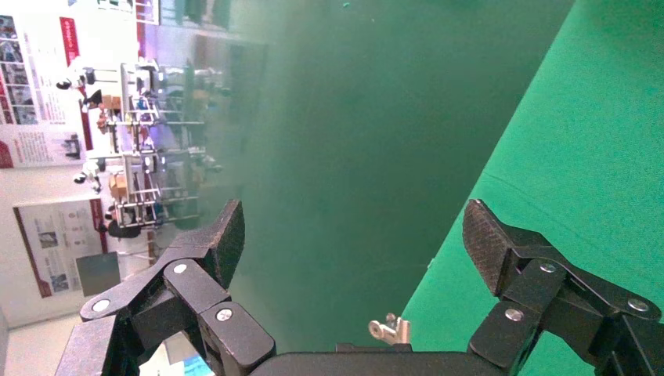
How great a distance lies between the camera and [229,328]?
82mm

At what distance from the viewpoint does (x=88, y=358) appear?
0.246ft
